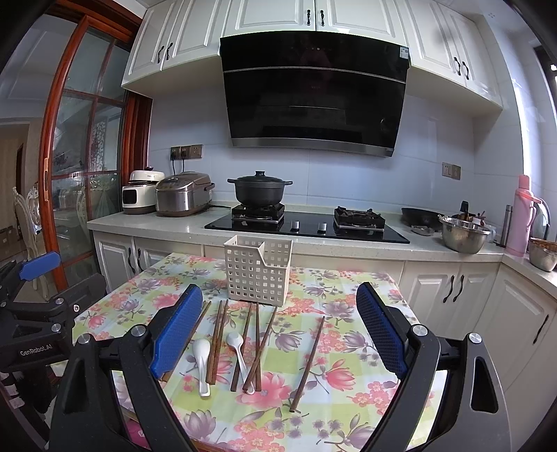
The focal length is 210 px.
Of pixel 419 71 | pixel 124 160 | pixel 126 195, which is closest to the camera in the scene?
pixel 419 71

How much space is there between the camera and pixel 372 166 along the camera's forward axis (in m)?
1.135

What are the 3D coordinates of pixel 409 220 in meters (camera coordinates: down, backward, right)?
(-0.052, -0.996, 0.691)

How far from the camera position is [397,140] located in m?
1.071

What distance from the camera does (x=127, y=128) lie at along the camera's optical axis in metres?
1.125

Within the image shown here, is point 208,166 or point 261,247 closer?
point 261,247

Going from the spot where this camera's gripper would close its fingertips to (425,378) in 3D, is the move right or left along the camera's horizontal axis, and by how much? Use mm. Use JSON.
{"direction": "right", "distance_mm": 47}

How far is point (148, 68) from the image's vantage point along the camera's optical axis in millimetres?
793

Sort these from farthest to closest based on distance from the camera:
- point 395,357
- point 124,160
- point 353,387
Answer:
point 124,160 > point 353,387 > point 395,357

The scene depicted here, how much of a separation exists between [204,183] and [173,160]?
449mm

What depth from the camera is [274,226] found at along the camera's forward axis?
33.60 inches

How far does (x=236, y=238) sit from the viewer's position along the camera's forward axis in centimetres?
54.1

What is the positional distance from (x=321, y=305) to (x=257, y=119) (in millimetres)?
932

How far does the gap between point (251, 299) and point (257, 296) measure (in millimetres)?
18

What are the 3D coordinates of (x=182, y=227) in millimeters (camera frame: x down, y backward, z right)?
(-11, -808, -392)

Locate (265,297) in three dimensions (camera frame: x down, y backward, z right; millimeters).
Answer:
(159, -489, -33)

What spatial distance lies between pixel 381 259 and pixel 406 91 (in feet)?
3.576

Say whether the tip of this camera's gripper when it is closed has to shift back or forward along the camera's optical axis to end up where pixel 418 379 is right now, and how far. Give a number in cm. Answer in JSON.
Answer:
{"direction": "back", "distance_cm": 8.3}

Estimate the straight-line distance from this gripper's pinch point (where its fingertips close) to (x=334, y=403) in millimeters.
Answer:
254

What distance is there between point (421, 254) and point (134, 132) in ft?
6.062

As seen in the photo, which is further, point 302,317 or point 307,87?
point 307,87

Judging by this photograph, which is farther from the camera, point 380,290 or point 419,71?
point 419,71

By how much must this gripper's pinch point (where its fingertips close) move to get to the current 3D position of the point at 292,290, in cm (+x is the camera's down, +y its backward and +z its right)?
(12.8, -43.7, 3.4)

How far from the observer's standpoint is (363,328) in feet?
1.330

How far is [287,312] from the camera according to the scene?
1.534 ft

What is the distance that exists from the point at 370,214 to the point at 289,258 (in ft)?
1.910

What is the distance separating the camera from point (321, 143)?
1.050 metres
